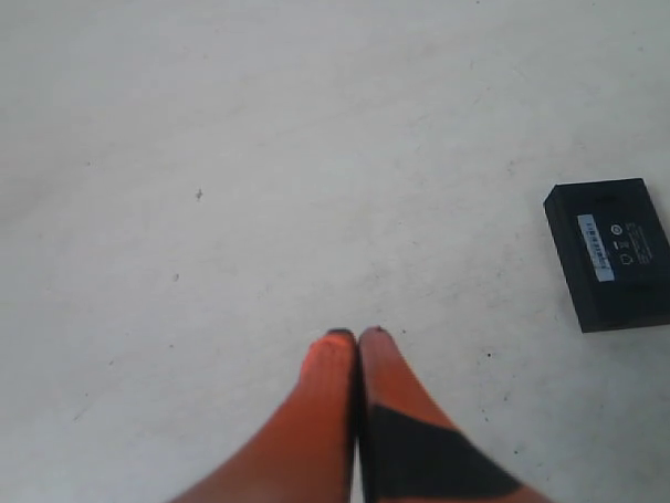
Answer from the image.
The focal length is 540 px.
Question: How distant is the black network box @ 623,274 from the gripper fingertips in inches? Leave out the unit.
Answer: 8.9

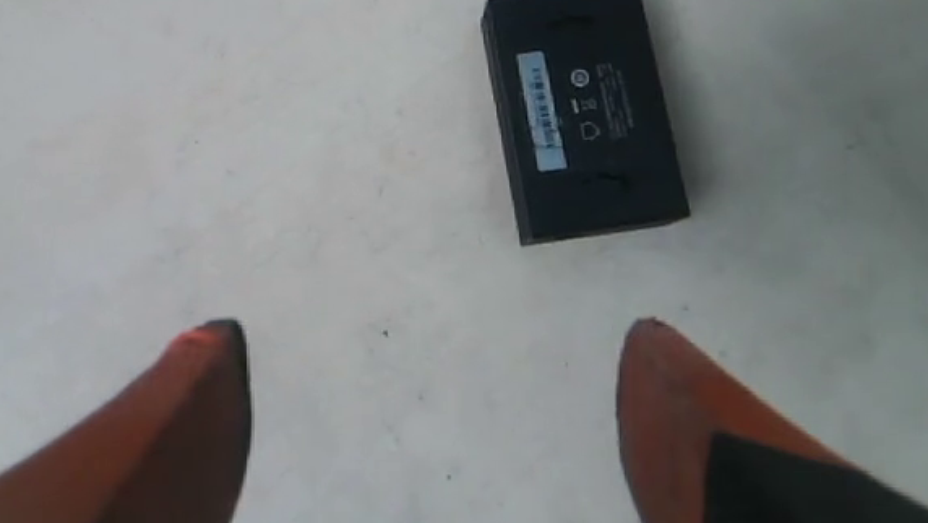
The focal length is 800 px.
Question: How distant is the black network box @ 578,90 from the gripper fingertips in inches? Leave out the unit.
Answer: 6.3

